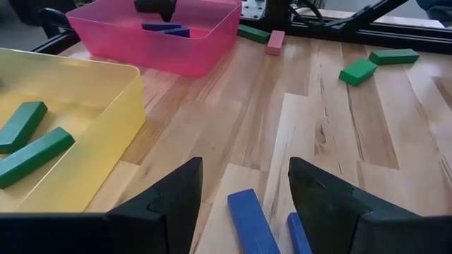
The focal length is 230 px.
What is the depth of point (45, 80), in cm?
29.7
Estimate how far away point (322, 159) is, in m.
0.25
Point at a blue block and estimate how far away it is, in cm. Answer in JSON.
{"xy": [258, 242], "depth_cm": 17.4}
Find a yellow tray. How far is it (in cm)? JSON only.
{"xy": [88, 90], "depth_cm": 29.3}
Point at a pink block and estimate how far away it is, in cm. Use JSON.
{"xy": [277, 37], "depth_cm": 43.0}
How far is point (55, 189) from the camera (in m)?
0.17
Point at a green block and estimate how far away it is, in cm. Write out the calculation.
Location: (27, 159)
Edges: (26, 146), (39, 167)
Apparent span = √((39 − 26)² + (167 − 146)²) = 25 px
Physical span ≈ 2.6 cm
Depth = focal length × physical span / apparent span = 230 × 2.6 / 25 = 23.9 cm
